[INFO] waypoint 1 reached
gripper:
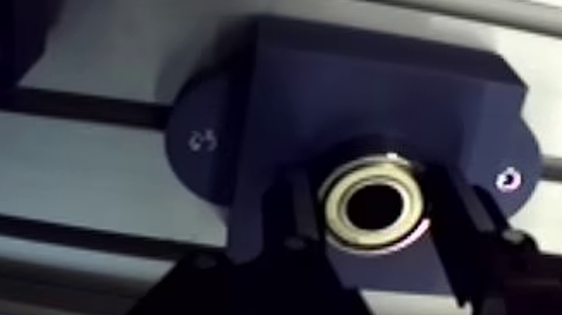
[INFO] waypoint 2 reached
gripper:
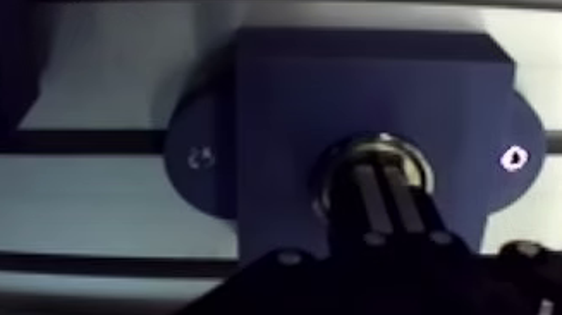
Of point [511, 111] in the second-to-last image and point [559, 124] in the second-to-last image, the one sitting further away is point [559, 124] in the second-to-last image.
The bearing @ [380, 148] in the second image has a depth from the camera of one hundred seventy-three millimetres.
